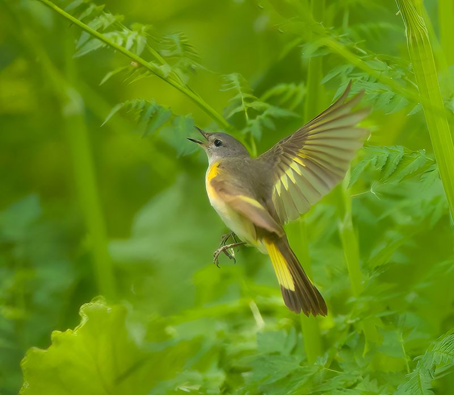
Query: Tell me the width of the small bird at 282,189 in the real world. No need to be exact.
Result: 7 cm.
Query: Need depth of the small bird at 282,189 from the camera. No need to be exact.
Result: 39 cm.
